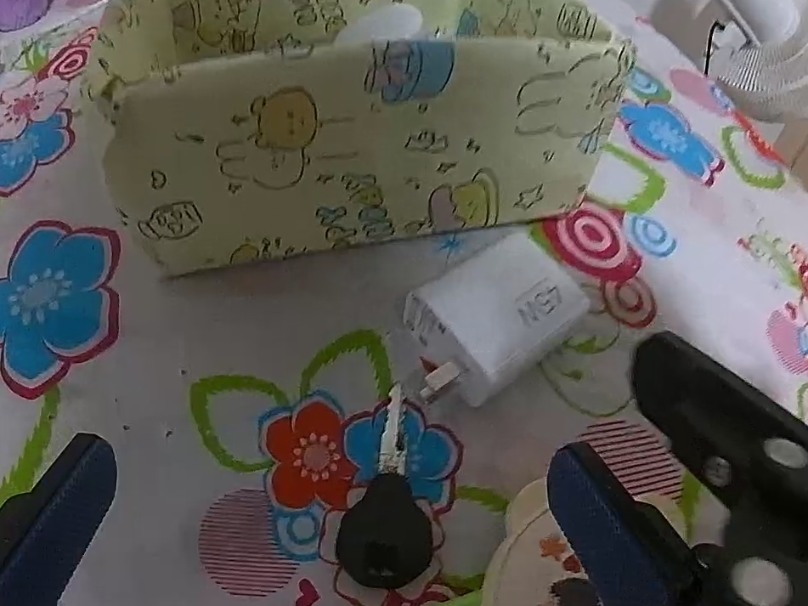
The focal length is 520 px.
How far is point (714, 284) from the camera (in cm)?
21.2
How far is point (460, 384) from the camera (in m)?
0.179
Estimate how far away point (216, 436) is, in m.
0.178
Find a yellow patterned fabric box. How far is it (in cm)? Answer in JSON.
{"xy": [262, 138], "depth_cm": 15.6}
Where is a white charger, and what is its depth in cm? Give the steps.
Position in the image: (494, 314)
Endpoints: (449, 270), (522, 372)
Apparent span = sqrt((522 - 449)^2 + (372 - 270)^2) = 125 px
Actual span: about 4.5 cm
Distance from the camera = focal length * actual span / apparent span = 520 * 4.5 / 125 = 18.7 cm
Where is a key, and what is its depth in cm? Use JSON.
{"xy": [386, 548], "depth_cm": 15.2}
